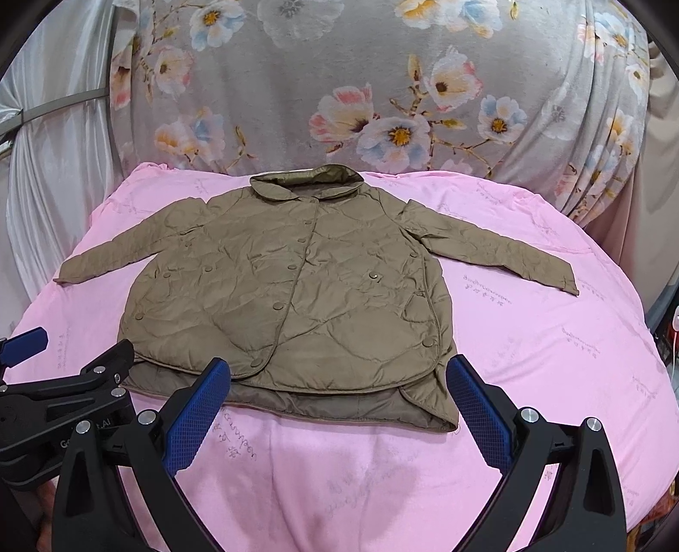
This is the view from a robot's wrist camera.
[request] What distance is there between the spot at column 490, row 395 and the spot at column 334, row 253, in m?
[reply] 0.372 meters
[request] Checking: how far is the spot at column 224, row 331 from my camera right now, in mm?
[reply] 288 millimeters
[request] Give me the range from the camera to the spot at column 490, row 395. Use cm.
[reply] 7.4 centimeters
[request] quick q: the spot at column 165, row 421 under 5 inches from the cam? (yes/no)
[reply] Yes
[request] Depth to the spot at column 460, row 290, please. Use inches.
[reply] 16.0 inches
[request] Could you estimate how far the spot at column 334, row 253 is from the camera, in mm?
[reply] 433 millimeters
